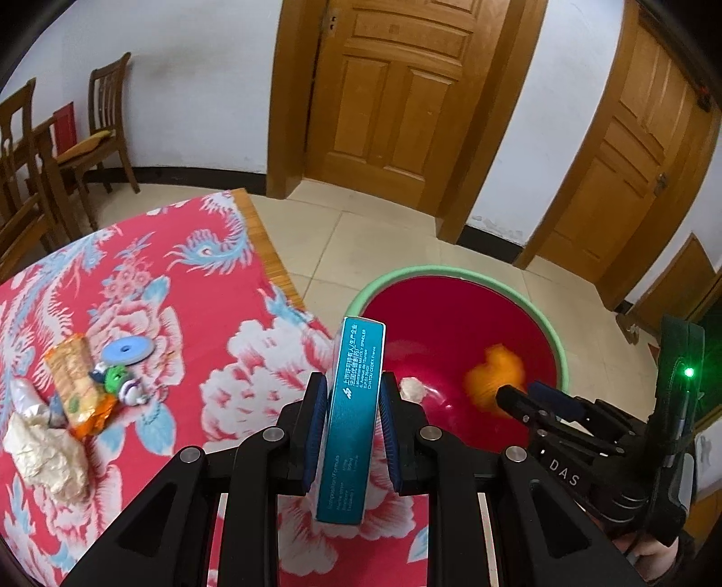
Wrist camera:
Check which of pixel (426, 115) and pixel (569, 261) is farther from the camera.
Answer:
pixel (569, 261)
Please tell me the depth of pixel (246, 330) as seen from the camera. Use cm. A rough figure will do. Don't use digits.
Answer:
twenty centimetres
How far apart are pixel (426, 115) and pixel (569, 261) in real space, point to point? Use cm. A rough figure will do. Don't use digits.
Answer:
one hundred twenty-three centimetres
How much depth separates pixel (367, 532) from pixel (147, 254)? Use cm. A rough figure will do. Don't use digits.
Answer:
ten centimetres
